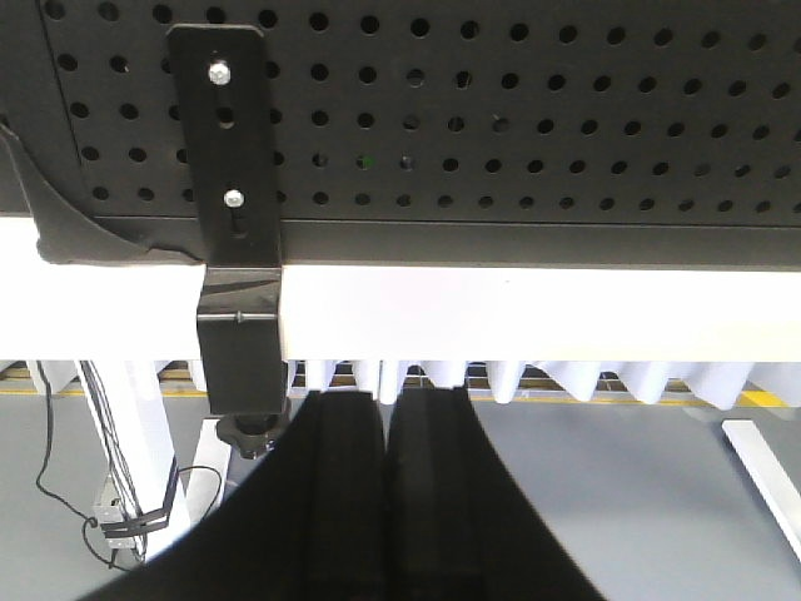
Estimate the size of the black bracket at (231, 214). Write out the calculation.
Physical span: about 15.1 cm
Edge pixels: (214, 27), (250, 417)
Apparent span = sqrt((250 - 214)^2 + (417 - 27)^2) = 392 px
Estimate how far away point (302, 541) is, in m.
0.070
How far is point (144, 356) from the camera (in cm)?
24.4
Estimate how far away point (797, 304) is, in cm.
26.5
